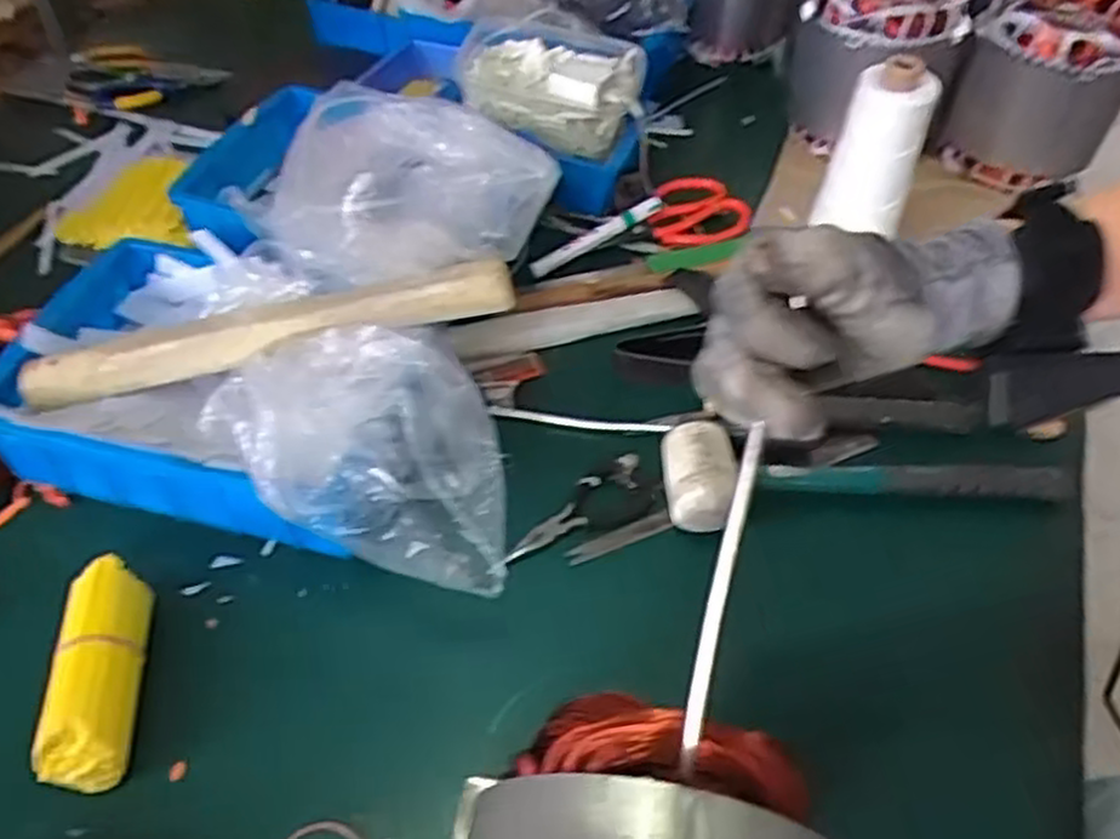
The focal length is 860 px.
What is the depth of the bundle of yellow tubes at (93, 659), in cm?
51.4
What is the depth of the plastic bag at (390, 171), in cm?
64.7
